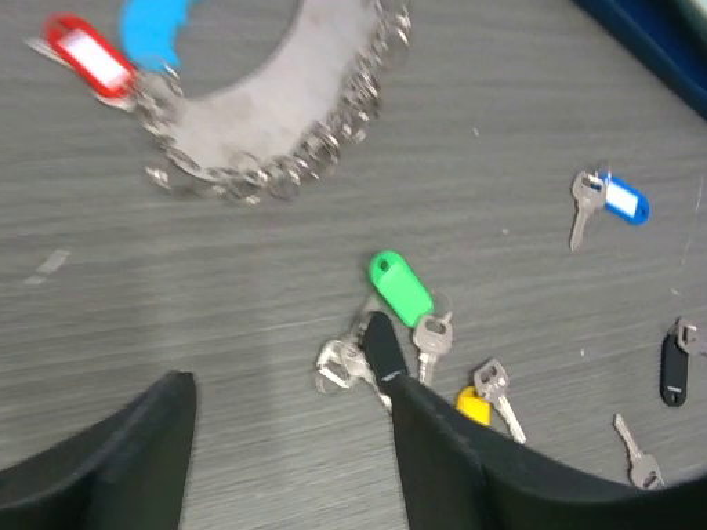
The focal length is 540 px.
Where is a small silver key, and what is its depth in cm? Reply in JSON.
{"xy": [590, 189], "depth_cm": 35.1}
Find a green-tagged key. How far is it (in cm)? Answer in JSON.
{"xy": [394, 279], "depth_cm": 29.1}
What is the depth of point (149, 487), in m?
0.104
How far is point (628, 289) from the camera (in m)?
0.355
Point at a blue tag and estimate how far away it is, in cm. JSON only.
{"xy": [155, 13], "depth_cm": 27.1}
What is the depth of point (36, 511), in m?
0.061
